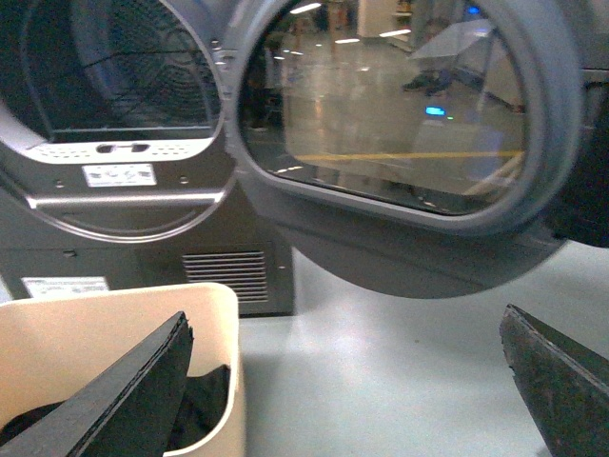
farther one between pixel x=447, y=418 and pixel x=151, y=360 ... pixel x=447, y=418
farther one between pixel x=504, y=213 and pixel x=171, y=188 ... pixel x=171, y=188
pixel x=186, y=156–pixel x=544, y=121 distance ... 543 millimeters
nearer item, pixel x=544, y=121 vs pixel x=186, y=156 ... pixel x=544, y=121
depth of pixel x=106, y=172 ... 678 millimeters
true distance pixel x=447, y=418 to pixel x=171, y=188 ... 628 millimeters
